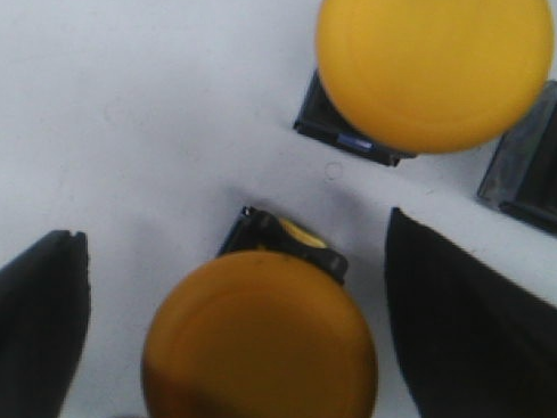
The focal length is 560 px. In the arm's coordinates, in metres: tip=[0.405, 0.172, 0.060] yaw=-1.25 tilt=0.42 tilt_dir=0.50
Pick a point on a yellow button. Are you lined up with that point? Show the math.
Yellow button: pixel (434, 26)
Going straight down, the gripper lands at: (232, 297)
Error right in the image ~ 0.033 m
Error up in the image ~ 0.050 m
Image right, in the arm's axes = (cos(yaw), sin(yaw)) = (cos(-1.25), sin(-1.25)) = (0.315, -0.949)
Image up, in the arm's axes = (-sin(yaw), cos(yaw)) = (0.949, 0.315)
Move = error right * image right + error up * image up = 0.033 * (0.315, -0.949) + 0.050 * (0.949, 0.315) = (0.058, -0.016) m
New position = tip + move = (0.405, 0.172) + (0.058, -0.016) = (0.463, 0.156) m
Distance to move = sqrt(0.058**2 + (-0.016)**2) = 0.060 m
Lined up (within 0.02 m)? 0.060 >= 0.02, so no
